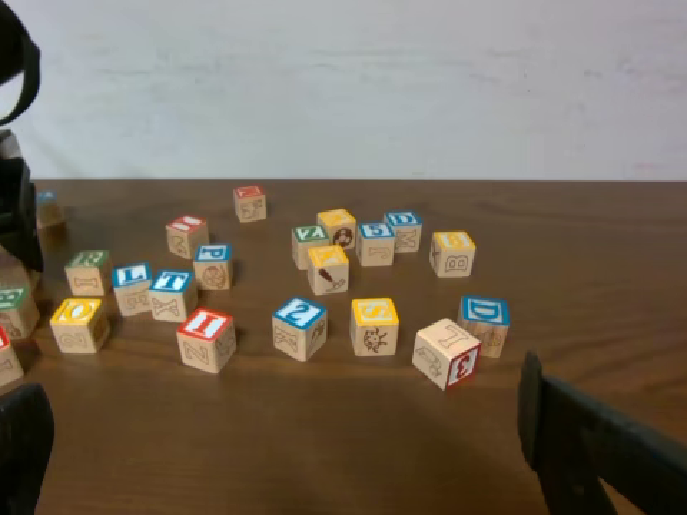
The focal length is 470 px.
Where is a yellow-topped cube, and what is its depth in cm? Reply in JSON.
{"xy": [374, 314], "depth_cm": 32.8}
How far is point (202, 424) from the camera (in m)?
0.29
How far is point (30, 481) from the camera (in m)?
0.09
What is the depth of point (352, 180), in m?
0.60
